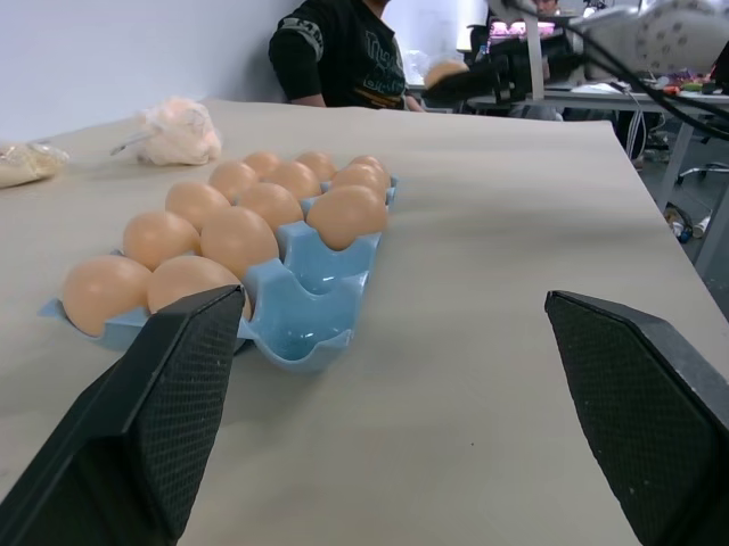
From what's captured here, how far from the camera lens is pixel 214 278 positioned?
7.71 inches

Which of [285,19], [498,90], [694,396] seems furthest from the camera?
[285,19]

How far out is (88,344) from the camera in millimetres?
231

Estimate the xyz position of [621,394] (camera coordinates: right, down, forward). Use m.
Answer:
(0.044, 0.020, 0.074)

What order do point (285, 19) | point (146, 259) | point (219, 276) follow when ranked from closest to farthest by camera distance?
point (219, 276), point (146, 259), point (285, 19)

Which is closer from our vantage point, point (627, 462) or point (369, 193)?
point (627, 462)

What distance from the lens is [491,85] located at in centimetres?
38.9

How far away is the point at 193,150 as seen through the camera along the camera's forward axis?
518 millimetres

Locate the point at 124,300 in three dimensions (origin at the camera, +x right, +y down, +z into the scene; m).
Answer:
(-0.104, 0.013, 0.196)

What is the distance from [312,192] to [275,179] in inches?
1.19

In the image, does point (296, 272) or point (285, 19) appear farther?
point (285, 19)

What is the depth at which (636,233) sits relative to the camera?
1.147 feet

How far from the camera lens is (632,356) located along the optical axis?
0.072m

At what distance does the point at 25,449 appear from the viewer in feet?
0.564

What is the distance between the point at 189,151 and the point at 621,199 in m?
0.460

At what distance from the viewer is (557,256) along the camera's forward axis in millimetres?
314

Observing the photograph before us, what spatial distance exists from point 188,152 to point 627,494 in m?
0.537

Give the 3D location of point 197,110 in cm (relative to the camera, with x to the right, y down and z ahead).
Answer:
(-18.7, -18.5, 51.1)

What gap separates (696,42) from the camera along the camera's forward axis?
33.1 cm

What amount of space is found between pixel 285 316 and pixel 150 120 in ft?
1.265

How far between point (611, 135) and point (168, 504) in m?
0.764

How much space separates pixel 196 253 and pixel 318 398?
110 millimetres
